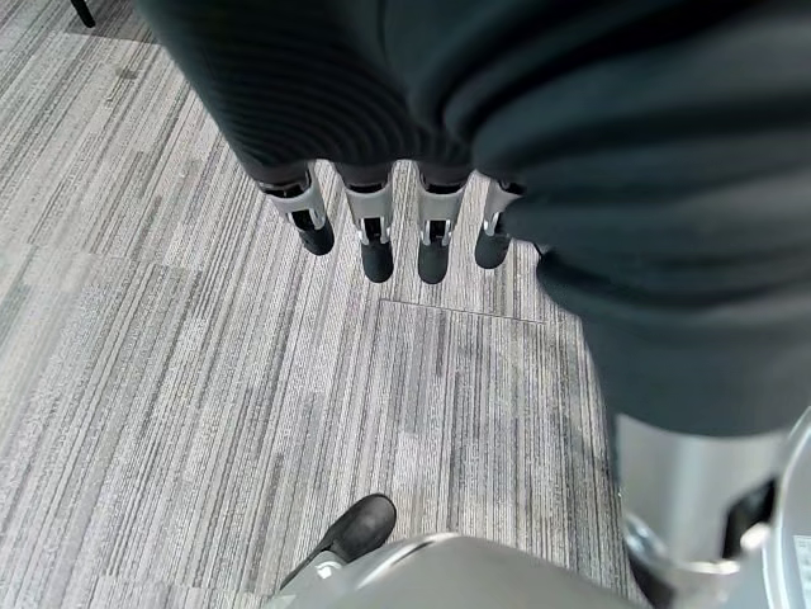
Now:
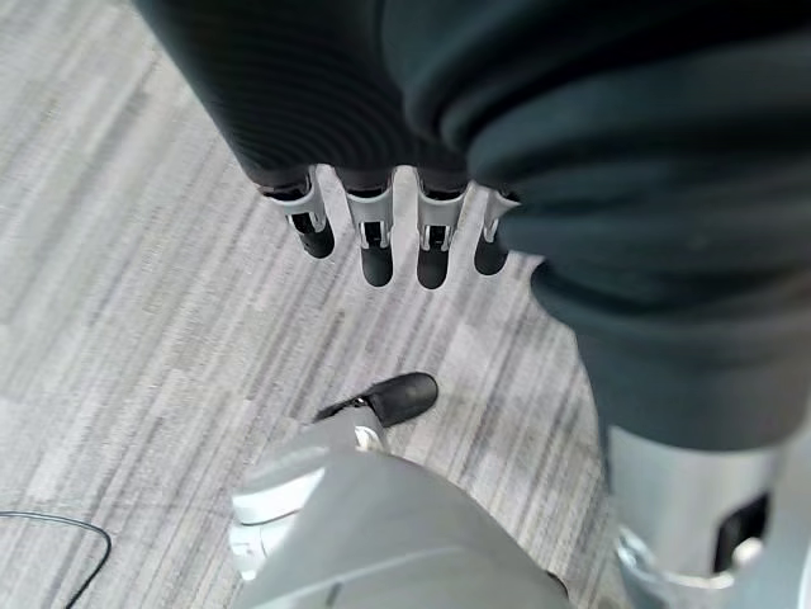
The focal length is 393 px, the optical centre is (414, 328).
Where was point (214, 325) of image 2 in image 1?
[141, 515]
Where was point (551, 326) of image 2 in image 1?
[483, 412]
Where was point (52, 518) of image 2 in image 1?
out of view
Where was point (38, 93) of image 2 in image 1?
out of view
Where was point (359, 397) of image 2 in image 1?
[319, 550]
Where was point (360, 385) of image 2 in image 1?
[315, 530]
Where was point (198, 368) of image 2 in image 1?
[129, 570]
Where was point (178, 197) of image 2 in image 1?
[79, 387]
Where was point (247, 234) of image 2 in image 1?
[163, 405]
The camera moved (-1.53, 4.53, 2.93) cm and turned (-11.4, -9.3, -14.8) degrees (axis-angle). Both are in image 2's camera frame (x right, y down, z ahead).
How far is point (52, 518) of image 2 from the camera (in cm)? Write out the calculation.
Same point in image 1: out of view, so can't triangulate
Estimated depth ~ 47.7 cm
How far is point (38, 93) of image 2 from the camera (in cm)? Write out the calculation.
Same point in image 1: out of view, so can't triangulate
Estimated depth ~ 53.7 cm
